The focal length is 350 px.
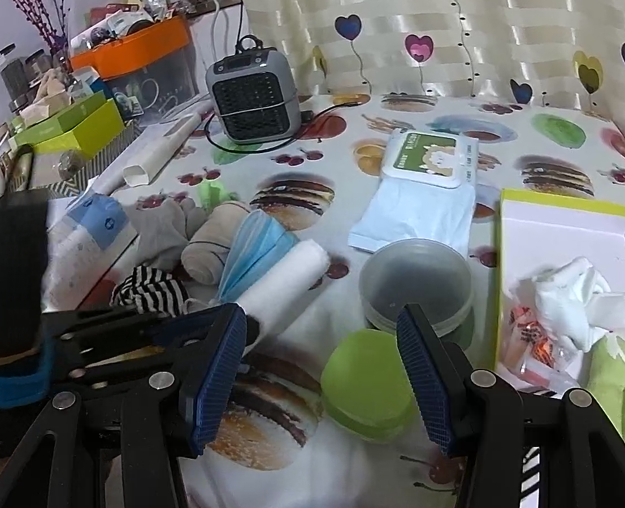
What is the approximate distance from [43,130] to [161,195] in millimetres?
376

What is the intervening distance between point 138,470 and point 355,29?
0.615 meters

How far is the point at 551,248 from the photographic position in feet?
0.834

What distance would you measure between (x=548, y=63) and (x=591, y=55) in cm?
8.8

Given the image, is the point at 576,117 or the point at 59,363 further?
the point at 576,117

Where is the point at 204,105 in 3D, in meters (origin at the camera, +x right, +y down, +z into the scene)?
(-0.237, -0.317, 0.678)

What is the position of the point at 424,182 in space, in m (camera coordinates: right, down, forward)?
(0.085, -0.053, 0.249)

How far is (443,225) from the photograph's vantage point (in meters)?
0.242

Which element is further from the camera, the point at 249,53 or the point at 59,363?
the point at 249,53

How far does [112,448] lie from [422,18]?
628mm

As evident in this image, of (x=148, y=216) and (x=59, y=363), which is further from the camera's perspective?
(x=148, y=216)

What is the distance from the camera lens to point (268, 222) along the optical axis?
28.9 centimetres

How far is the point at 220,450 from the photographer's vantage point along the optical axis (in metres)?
0.200

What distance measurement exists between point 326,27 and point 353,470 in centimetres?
61.7

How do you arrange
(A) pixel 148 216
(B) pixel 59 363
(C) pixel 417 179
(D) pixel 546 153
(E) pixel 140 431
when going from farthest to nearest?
(D) pixel 546 153 → (A) pixel 148 216 → (C) pixel 417 179 → (B) pixel 59 363 → (E) pixel 140 431

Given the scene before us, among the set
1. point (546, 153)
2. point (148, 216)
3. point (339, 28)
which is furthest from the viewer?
point (339, 28)

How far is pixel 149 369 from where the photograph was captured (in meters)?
0.135

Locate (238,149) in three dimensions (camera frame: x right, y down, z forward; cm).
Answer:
(-11.1, -15.3, 49.0)

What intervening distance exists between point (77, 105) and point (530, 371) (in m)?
0.783

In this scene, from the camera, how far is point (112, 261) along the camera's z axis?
35.2 centimetres

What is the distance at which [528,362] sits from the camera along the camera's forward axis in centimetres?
16.3

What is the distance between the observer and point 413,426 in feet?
0.629

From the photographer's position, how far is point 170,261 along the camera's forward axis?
315 mm
